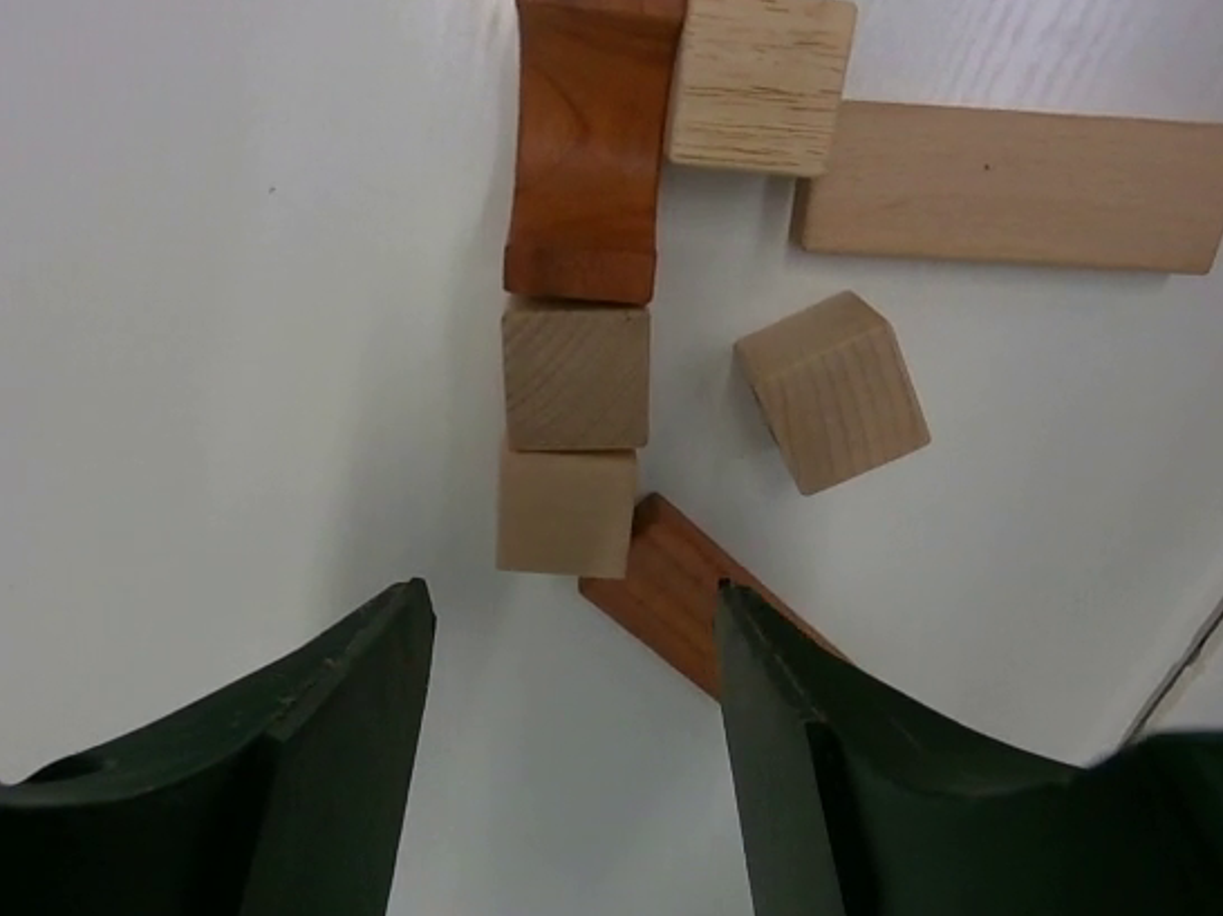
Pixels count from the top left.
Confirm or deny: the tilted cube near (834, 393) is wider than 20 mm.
yep
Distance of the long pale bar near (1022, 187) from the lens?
The camera is 179 mm from the long pale bar near (1022, 187).
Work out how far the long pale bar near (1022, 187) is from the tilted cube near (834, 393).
Best guess: 57 mm.
